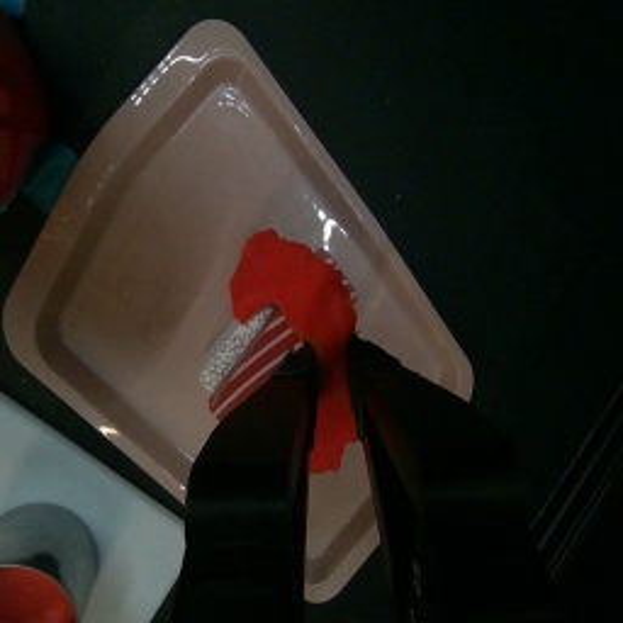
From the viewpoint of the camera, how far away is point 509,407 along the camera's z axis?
0.810 feet

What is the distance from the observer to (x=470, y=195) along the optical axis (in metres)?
0.215

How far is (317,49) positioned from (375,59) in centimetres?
3.0

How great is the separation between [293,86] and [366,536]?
194mm

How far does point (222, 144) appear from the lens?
7.08 inches

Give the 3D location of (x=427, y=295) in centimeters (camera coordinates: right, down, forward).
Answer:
(6.5, -0.6, 21.9)

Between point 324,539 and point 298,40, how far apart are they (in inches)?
8.22

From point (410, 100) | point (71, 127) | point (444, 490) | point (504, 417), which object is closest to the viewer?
point (444, 490)

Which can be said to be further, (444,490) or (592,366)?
(592,366)

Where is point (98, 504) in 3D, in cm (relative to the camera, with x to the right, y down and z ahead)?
(-11.0, 7.5, 19.4)

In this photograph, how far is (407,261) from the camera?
213 mm

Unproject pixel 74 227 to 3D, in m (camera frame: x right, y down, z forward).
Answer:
(-0.105, -0.027, 0.166)

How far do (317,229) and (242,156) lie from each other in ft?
0.150

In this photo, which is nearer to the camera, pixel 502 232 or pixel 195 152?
pixel 195 152

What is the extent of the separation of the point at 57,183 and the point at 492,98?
0.221m

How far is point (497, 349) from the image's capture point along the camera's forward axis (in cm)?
23.7

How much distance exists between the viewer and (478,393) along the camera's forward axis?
0.785 ft

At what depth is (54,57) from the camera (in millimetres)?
160

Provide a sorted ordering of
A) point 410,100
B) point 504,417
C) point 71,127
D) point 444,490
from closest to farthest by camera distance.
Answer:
point 444,490 → point 71,127 → point 410,100 → point 504,417

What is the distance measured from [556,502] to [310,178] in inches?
9.68

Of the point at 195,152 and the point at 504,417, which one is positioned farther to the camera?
the point at 504,417

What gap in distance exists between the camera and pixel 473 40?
0.661 feet

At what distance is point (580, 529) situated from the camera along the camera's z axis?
0.280 meters
